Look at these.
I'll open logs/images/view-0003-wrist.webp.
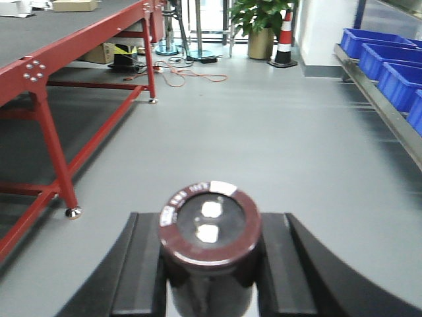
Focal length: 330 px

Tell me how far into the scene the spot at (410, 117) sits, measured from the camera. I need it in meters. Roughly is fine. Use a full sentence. The distance from the camera to the spot at (410, 117) is 1.6m.
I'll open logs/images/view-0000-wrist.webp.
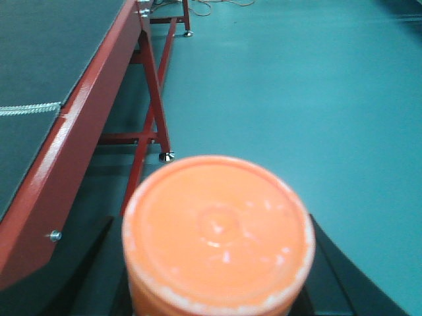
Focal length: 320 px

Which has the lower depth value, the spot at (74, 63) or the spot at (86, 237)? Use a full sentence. The nearer to the camera, of the spot at (74, 63) and the spot at (86, 237), is the spot at (86, 237).
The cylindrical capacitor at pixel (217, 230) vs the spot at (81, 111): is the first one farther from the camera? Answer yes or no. no
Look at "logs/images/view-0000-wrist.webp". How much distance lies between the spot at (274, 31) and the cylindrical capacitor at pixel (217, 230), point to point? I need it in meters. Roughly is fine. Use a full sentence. The distance of the spot at (274, 31) from the cylindrical capacitor at pixel (217, 230) is about 2.6m.
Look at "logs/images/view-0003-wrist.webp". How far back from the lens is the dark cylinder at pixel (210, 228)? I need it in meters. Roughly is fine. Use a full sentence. Relative to the camera, the dark cylinder at pixel (210, 228) sits at a depth of 0.1m.
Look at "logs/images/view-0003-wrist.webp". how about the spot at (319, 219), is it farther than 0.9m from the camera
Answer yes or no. yes
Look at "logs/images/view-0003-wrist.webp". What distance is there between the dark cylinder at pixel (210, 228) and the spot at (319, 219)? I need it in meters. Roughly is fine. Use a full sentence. Between the dark cylinder at pixel (210, 228) and the spot at (319, 219), the distance is 1.6m.
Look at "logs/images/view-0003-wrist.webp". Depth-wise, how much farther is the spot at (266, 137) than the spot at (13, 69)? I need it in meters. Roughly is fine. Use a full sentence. Subtracting the depth of the spot at (13, 69) from that of the spot at (266, 137) gives 1.0m.
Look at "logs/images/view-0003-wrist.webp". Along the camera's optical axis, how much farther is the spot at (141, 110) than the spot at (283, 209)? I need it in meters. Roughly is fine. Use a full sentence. Measured from the camera, the spot at (141, 110) sits behind the spot at (283, 209) by 1.0m.
